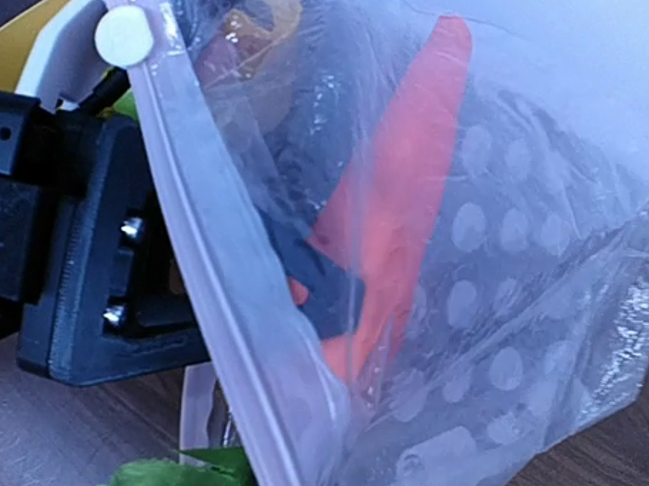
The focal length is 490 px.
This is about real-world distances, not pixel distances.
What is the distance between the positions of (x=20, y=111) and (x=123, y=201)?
3.1 cm

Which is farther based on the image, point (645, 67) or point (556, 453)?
point (645, 67)

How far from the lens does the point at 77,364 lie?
0.10 m

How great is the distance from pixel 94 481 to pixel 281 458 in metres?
0.31

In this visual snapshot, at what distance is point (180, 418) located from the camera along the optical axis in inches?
12.48

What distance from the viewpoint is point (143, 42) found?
0.09 meters

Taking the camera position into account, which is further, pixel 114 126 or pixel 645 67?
pixel 645 67

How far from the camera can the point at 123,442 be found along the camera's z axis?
0.31 m

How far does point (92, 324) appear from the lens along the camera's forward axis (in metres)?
0.10

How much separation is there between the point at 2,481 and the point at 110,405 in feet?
0.38

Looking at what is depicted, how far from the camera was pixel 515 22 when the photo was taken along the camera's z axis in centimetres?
43.1

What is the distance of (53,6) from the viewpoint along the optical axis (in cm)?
35.3

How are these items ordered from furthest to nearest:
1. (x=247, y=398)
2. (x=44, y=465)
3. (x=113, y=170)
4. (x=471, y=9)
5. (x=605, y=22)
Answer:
(x=471, y=9) > (x=605, y=22) > (x=44, y=465) > (x=113, y=170) > (x=247, y=398)

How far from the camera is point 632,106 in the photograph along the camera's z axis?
40.7cm

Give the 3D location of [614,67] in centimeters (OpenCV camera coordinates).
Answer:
(28.5, -16.8, 39.4)

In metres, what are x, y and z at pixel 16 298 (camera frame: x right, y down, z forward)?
(-0.067, 0.013, 0.091)

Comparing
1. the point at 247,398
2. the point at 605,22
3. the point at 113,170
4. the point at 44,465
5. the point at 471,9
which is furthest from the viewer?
the point at 471,9

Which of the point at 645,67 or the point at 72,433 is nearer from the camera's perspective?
the point at 72,433

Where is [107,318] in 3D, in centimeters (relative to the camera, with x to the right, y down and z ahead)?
(-4.9, 1.7, 10.2)

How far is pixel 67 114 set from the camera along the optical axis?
11.0 cm

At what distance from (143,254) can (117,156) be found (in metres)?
0.02

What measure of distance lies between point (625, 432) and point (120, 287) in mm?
390
